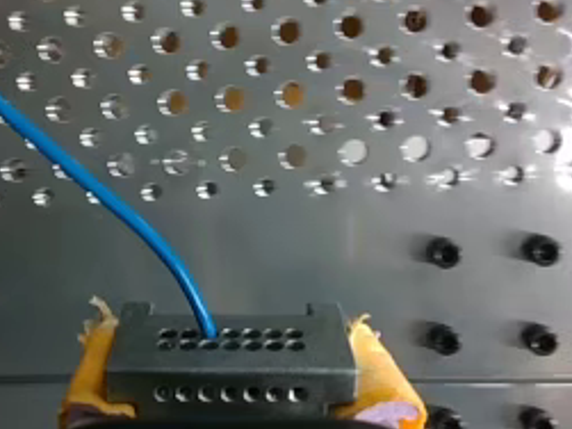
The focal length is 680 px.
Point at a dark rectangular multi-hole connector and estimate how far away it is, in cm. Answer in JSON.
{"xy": [267, 370], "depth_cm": 11.1}
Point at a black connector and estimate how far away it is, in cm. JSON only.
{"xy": [536, 423], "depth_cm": 23.5}
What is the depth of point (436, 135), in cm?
22.3
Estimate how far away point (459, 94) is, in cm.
22.0
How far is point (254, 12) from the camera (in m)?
0.223
